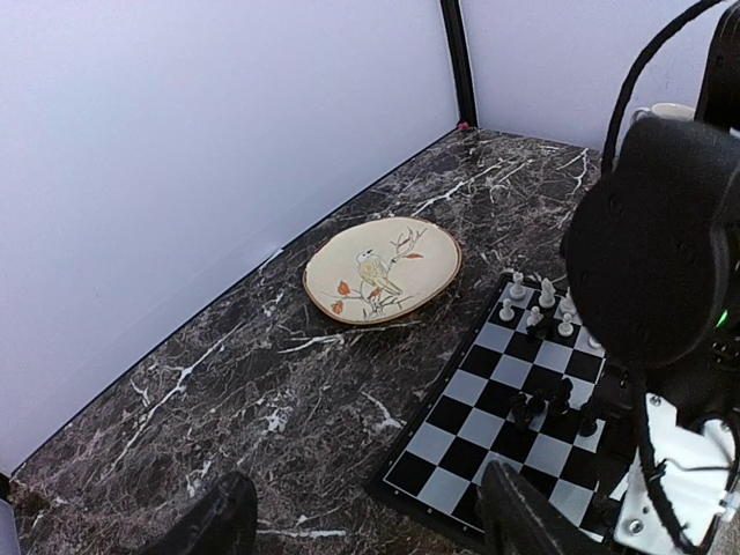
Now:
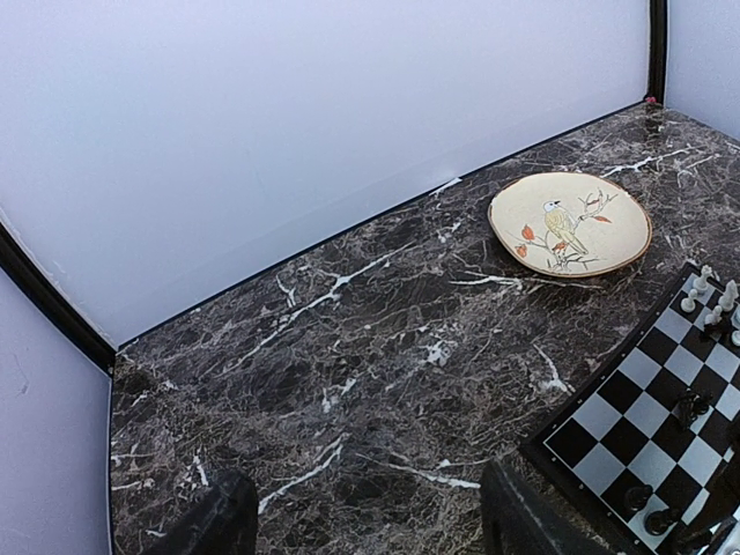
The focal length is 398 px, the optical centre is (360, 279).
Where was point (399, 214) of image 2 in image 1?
[228, 297]
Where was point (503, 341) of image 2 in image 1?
[333, 396]
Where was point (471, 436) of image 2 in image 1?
[319, 489]
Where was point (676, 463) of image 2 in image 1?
[523, 463]
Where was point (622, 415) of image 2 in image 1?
[456, 435]
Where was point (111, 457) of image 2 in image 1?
out of view
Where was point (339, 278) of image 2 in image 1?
[183, 370]
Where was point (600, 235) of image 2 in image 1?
[413, 272]
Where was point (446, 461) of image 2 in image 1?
[303, 517]
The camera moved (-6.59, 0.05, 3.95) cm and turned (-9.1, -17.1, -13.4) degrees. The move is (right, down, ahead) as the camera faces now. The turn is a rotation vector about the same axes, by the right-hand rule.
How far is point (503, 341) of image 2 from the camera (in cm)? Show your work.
In image 1: (333, 396)
Lens distortion: too large to triangulate
Estimated depth: about 36.3 cm
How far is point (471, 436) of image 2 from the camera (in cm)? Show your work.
In image 1: (319, 489)
Lens distortion: too large to triangulate
Estimated depth: about 30.8 cm
